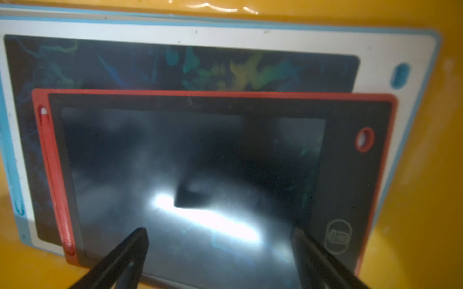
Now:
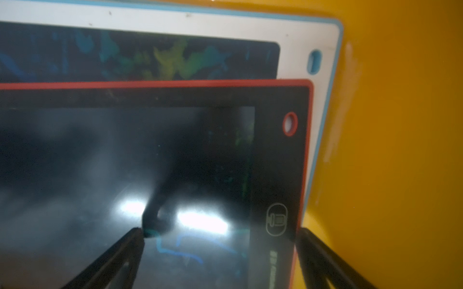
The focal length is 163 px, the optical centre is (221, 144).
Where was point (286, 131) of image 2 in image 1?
[359, 146]
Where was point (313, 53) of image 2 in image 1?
[400, 66]
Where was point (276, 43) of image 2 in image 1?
[356, 57]
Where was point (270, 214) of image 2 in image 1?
[330, 230]
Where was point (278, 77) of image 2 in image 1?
[355, 91]
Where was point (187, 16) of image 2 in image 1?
[268, 33]
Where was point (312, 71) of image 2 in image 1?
[396, 86]
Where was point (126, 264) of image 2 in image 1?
on the gripper
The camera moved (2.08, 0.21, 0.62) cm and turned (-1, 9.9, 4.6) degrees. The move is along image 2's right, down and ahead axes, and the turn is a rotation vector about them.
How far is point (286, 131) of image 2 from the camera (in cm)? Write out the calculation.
In image 1: (359, 146)
Lens distortion: small
Without the rotation = (359, 146) rotated by (1, -9.9, -4.6) degrees = (316, 134)
Disparity in x = 316 - 286 = 30 px
Pixels from centre = 316 - 221 = 95 px
Depth = (focal length * move right - pixels from centre * move ahead) / disparity = (163 * 2.08 - 95 * 0.62) / 30 = (339.04 - 58.9) / 30 = 280.14 / 30 = 9.3 cm
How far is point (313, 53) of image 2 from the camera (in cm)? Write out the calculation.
In image 1: (400, 66)
Lens distortion: small, but non-square pixels can throw off triangulation
Estimated depth: about 8.2 cm
